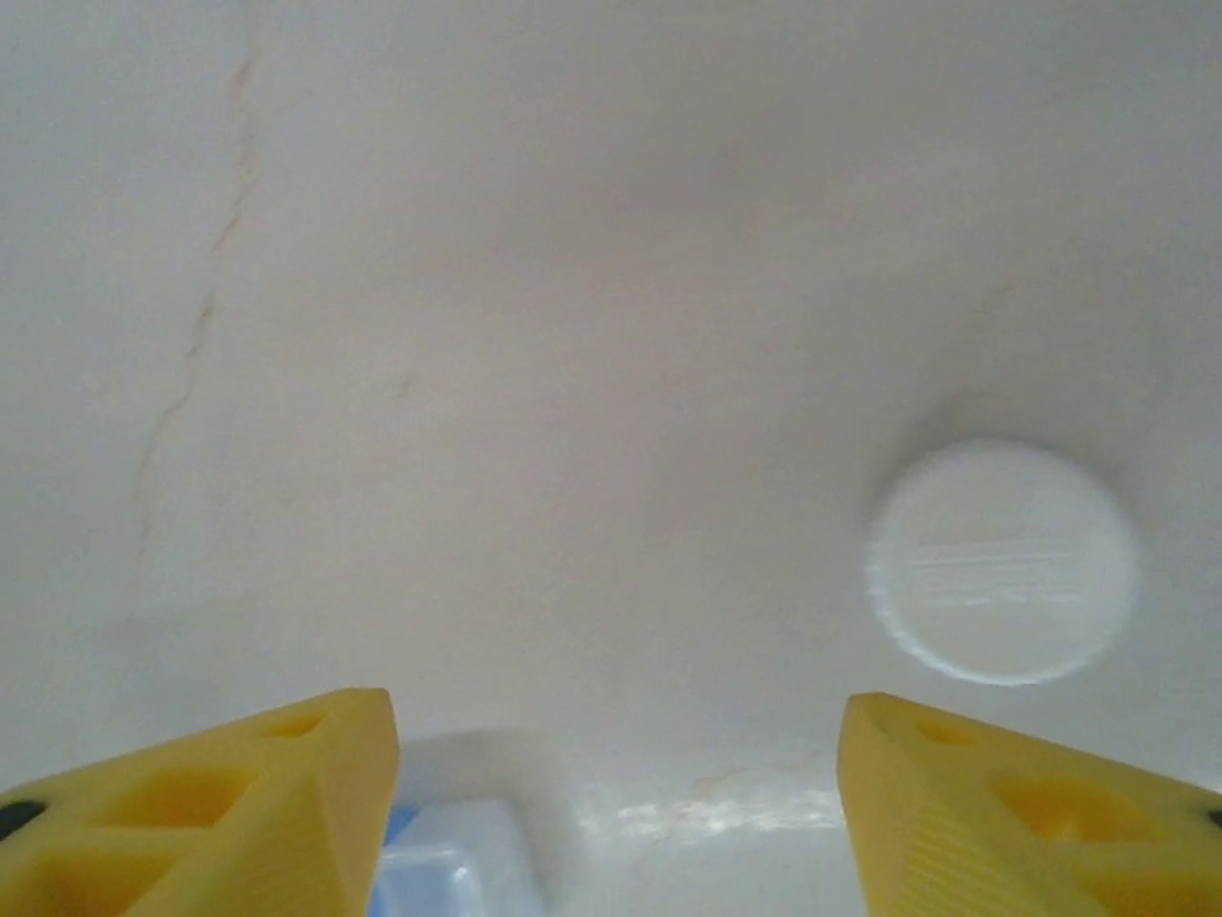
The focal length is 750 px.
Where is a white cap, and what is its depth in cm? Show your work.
Position in the image: (1003, 553)
Opposite edges: (984, 680), (1026, 445)
Apparent span = sqrt((1026 - 984)^2 + (680 - 445)^2) = 239 px
Physical span: about 4.2 cm
Distance = focal length * physical span / apparent span = 750 * 4.2 / 239 = 13.2 cm
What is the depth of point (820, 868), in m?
0.158
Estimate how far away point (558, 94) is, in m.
0.151
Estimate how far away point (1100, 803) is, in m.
0.068
